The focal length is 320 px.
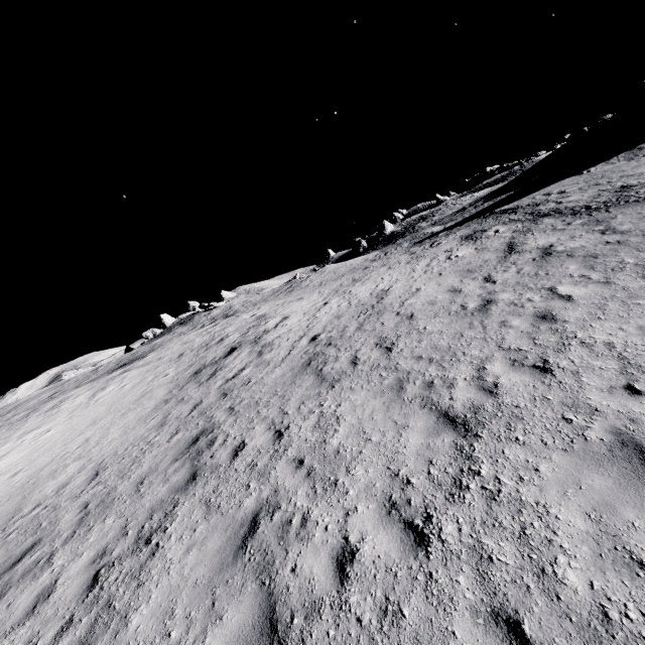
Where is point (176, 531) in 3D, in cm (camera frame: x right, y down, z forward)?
(-276, 396, 611)

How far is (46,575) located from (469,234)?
23.3m

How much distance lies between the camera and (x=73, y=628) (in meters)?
5.07

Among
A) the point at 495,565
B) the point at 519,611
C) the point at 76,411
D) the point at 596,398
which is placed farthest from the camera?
the point at 76,411

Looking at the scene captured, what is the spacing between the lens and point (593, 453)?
4.46 meters

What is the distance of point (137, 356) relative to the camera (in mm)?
27484

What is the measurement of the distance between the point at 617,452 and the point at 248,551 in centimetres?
554

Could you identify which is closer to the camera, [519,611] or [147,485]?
[519,611]

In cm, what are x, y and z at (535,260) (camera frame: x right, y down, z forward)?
(770, -224, 1166)

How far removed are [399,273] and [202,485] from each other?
1453 cm

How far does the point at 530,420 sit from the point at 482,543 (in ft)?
7.58

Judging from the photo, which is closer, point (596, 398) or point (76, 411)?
point (596, 398)

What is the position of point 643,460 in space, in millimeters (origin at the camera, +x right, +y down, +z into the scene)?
(4106, 1760, 4125)

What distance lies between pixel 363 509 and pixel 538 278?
29.9 feet

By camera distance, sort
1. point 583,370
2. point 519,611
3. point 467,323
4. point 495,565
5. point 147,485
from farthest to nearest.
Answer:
point 467,323 > point 147,485 > point 583,370 > point 495,565 > point 519,611

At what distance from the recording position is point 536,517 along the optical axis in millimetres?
3992

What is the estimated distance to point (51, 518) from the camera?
8023 mm

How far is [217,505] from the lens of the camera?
634 centimetres

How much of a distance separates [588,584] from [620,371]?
12.5 feet

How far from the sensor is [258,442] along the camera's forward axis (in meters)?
7.82

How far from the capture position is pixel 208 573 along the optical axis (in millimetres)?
5031

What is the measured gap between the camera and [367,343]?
10.8 m

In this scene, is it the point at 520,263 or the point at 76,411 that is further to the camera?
the point at 76,411
